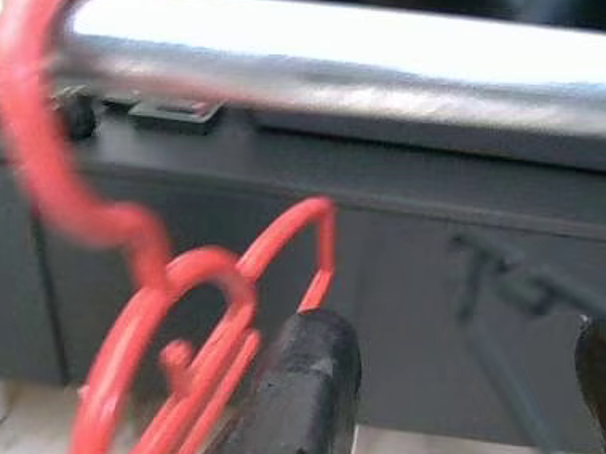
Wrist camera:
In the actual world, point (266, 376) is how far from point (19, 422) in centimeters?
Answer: 117.2 centimetres
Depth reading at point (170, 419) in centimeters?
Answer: 15.1 centimetres
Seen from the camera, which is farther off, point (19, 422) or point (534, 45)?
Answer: Point (19, 422)
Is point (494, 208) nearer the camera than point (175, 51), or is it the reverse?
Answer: Point (175, 51)
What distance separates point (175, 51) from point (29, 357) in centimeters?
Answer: 83.0 centimetres
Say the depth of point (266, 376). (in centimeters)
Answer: 7.4 centimetres
